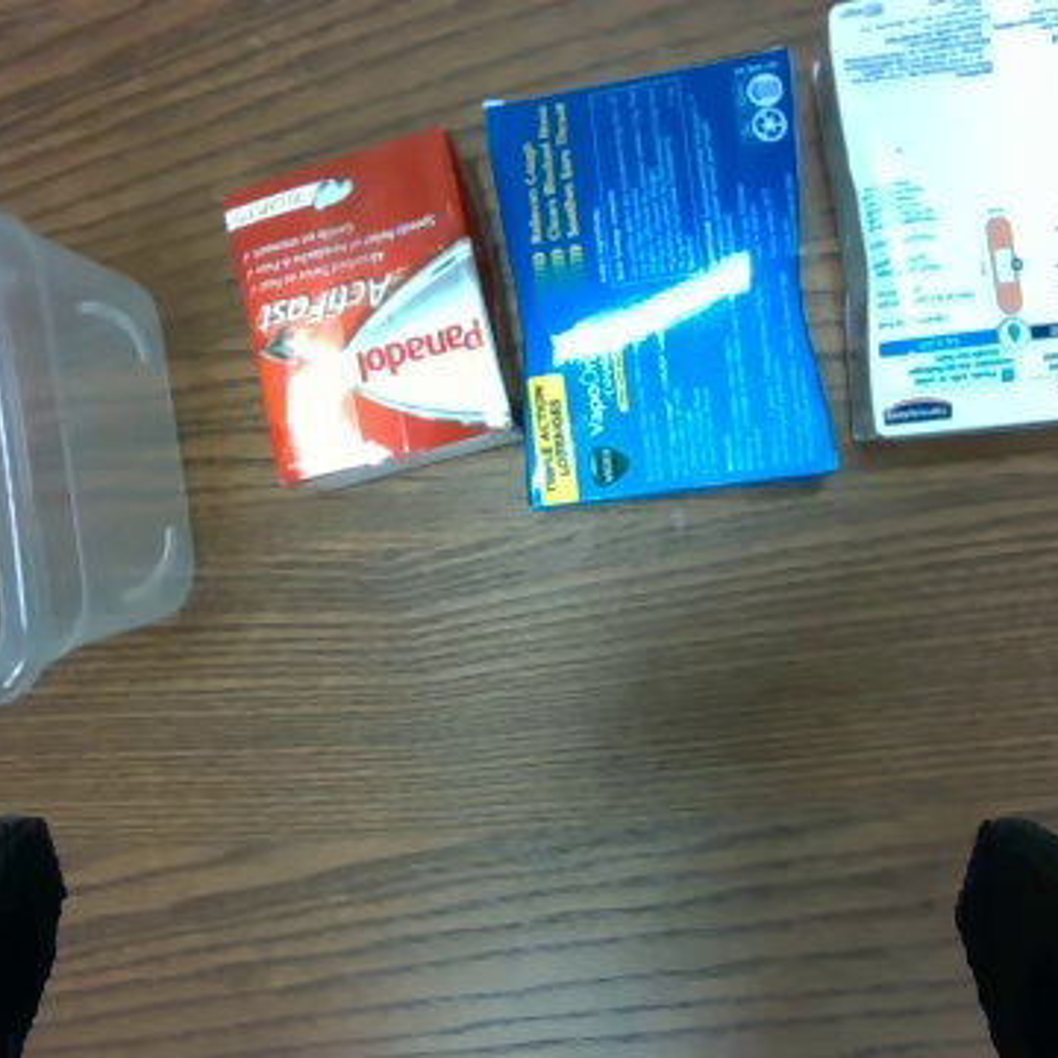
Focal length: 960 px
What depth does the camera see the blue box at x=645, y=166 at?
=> The depth is 251 mm.
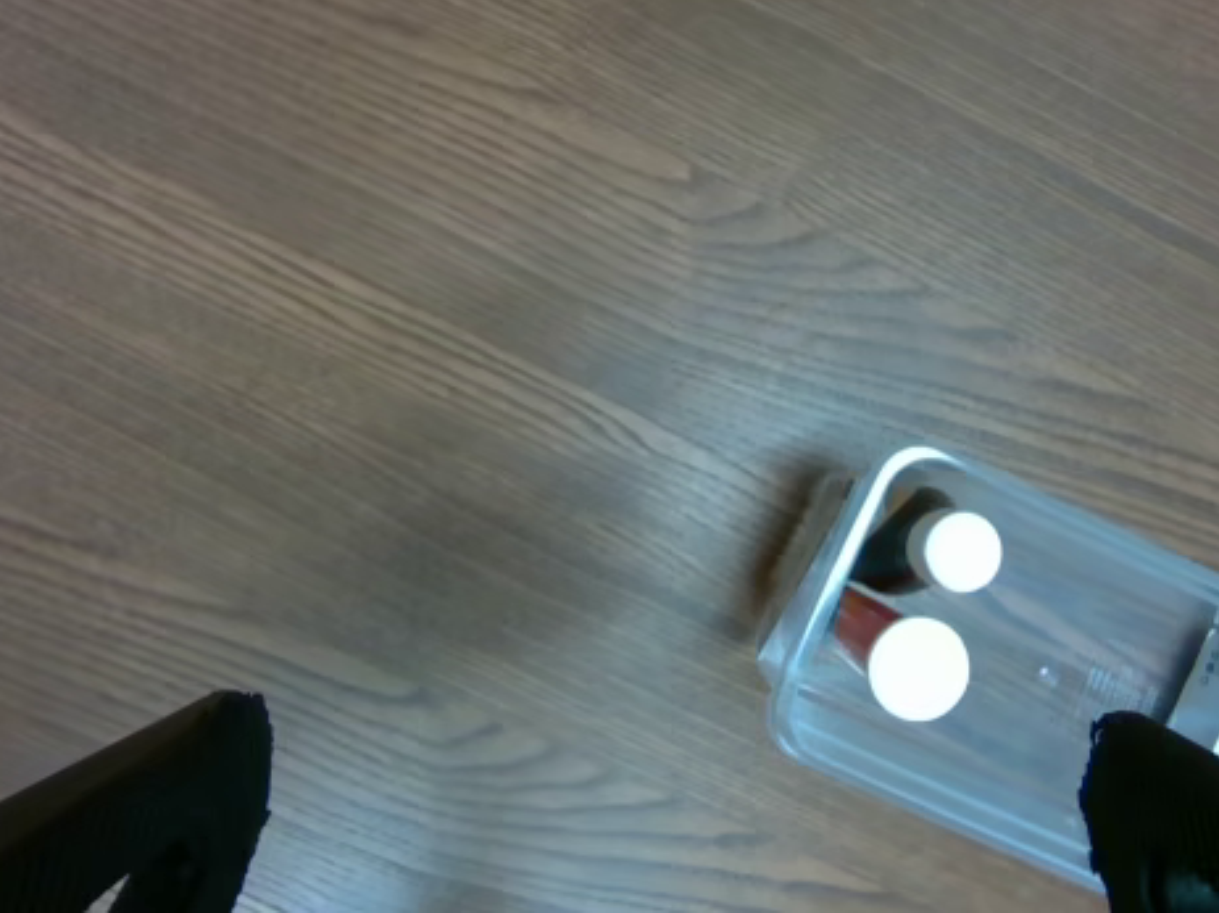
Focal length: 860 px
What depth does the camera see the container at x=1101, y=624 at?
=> The depth is 440 mm.
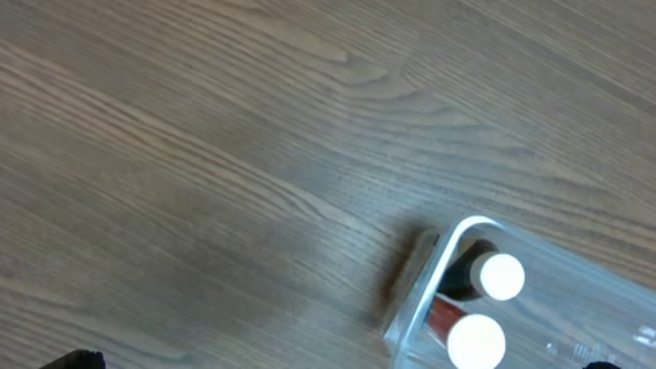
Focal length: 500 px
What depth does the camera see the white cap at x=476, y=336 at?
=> The depth is 284 mm.
